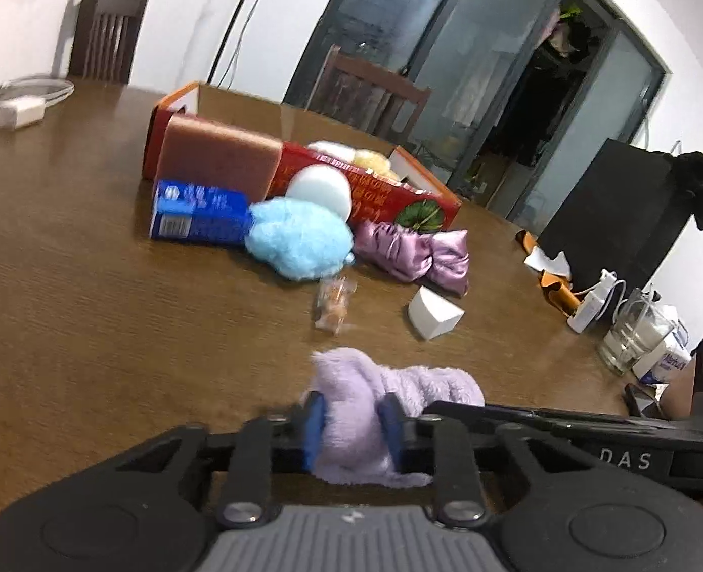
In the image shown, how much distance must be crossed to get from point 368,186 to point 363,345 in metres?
0.176

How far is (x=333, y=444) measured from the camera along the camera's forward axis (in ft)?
0.427

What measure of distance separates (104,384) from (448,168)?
2.447 m

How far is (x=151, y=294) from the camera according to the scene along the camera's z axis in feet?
0.660

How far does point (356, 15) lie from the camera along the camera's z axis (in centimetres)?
169.8

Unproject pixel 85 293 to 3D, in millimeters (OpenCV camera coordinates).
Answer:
(-151, 2, 177)

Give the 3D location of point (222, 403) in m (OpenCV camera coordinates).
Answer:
(-0.062, 0.055, 0.166)

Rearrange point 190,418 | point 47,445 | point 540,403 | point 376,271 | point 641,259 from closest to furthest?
point 47,445 < point 190,418 < point 540,403 < point 376,271 < point 641,259

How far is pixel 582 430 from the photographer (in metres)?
0.114

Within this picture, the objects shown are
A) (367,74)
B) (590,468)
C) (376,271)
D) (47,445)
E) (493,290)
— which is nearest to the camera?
(590,468)

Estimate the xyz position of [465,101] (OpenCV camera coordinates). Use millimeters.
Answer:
(694, -1144, 2064)

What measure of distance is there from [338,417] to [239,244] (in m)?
0.179

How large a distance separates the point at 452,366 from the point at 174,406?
19.8cm

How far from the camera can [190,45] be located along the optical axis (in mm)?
1531

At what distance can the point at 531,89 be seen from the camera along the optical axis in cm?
280.7

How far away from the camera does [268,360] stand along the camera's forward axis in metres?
0.202

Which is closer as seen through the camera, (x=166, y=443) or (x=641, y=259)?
(x=166, y=443)

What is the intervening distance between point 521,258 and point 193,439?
668 millimetres

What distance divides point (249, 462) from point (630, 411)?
47.4cm

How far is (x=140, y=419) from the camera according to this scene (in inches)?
5.48

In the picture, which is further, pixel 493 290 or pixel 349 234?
pixel 493 290

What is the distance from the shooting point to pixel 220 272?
246mm

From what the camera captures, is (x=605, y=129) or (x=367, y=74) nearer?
(x=367, y=74)
